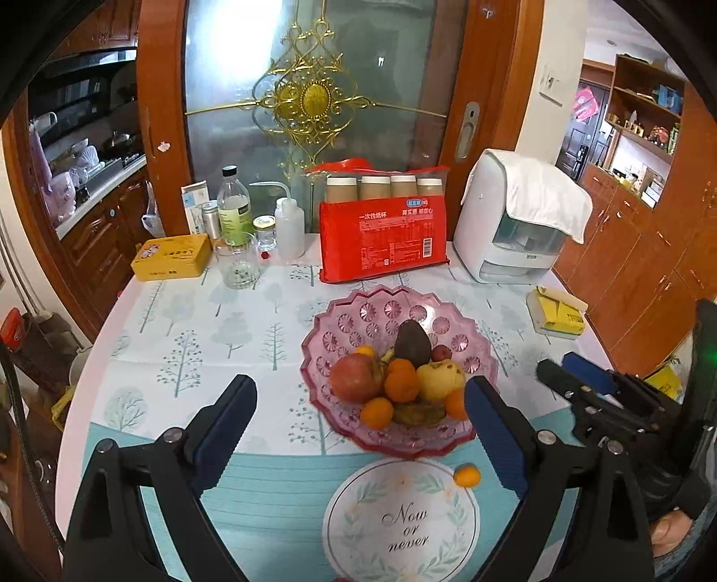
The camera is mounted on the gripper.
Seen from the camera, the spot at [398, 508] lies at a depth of 27 centimetres.
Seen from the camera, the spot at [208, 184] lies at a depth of 56 centimetres.
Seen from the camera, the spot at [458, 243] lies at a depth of 63 centimetres.
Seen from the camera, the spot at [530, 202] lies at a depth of 42 centimetres.
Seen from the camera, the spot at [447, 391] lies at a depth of 33 centimetres.
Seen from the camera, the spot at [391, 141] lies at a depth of 56 centimetres.
